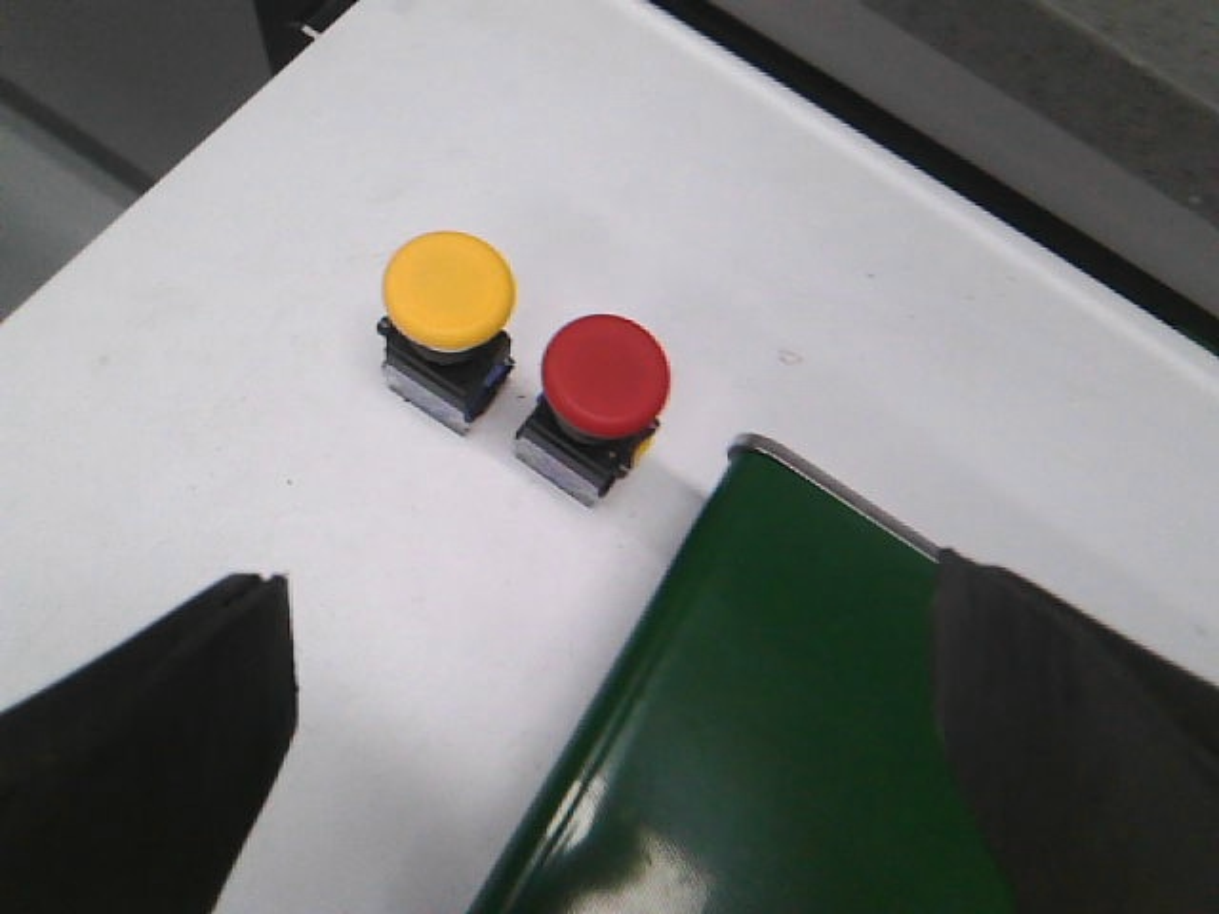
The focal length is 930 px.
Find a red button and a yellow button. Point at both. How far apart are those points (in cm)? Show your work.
Red button: pixel (602, 362), depth ≈ 26.8 cm
Yellow button: pixel (450, 286), depth ≈ 26.8 cm
Gap across the image ≈ 4.9 cm
Depth gap = 26.8 - 26.8 = 0.0 cm
Total distance = √(gap across the image² + depth gap²) = √(4.9² + 0.0²) = 4.9 cm
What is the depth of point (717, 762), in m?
0.239
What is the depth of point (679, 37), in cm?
41.5
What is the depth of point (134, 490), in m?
0.304
